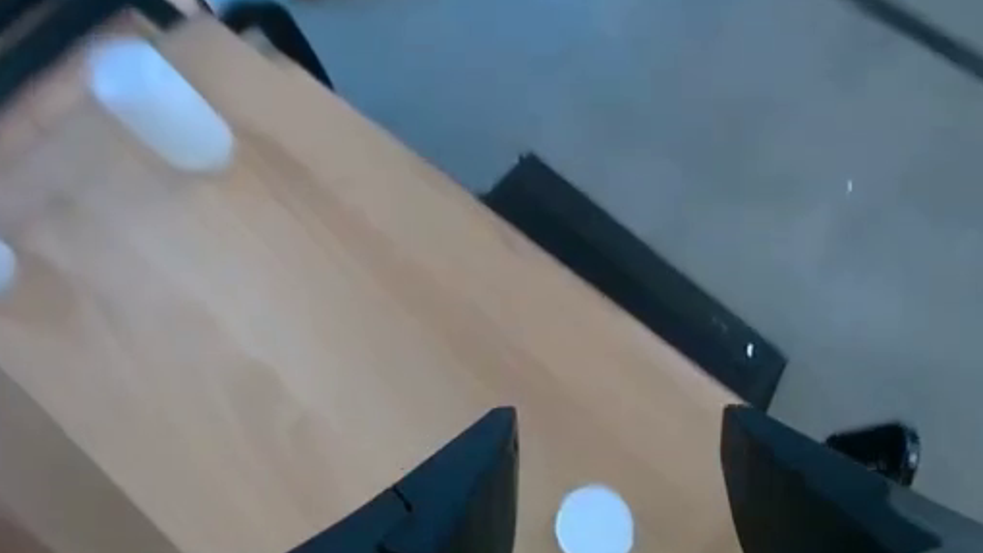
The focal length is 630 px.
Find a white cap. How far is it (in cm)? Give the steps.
Location: (593, 526)
Endpoints: (555, 525), (632, 525)
Size in the image = 632 - 555 = 77 px
True size: about 2.6 cm
Distance from the camera = focal length * true size / size in the image = 630 * 2.6 / 77 = 21.3 cm
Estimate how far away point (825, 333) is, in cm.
130.0
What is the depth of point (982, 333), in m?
1.306
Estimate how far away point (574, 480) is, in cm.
27.6
